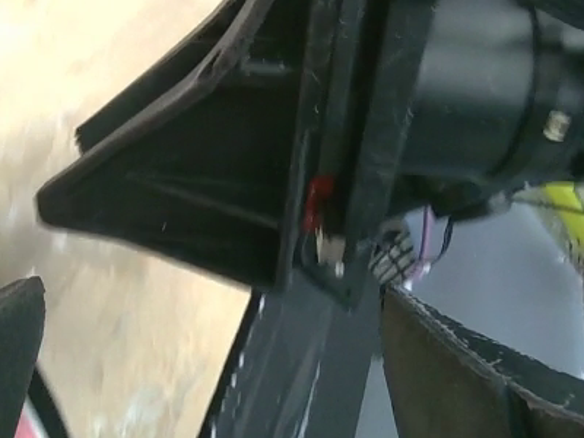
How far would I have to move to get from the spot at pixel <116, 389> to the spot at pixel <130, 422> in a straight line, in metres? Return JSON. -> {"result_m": 0.019}
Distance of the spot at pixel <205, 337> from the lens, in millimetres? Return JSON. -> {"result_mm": 335}
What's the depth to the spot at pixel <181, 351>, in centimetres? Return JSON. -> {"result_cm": 32.0}
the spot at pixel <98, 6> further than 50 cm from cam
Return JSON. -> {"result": false}
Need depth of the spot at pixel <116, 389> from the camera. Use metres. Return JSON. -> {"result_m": 0.282}
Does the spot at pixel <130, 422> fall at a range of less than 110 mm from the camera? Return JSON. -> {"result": false}
